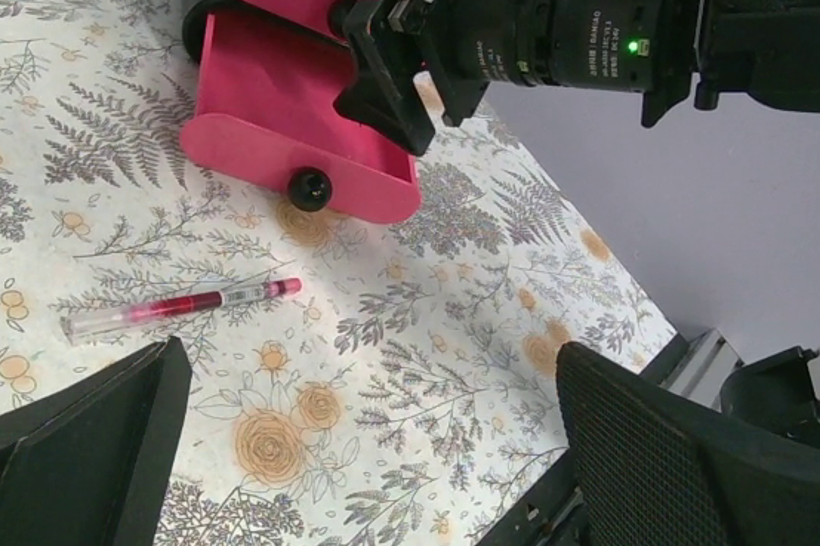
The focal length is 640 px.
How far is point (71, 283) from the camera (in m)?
0.325
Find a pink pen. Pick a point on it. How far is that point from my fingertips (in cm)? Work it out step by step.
Where the fingertips would meet: at (368, 349), depth ≈ 14.9 cm
Pink pen: at (89, 324), depth ≈ 30.8 cm
Ahead = object depth - fingertip depth = 30.8 - 14.9 = 15.9 cm
Right of the fingertips ≈ -13.8 cm
Down from the fingertips ≈ 0.9 cm
Distance = √(ahead² + right² + down²) = √(15.9² + (-13.8)² + 0.9²) = 21.1 cm
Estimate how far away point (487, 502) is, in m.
0.390
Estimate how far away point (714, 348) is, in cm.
69.4
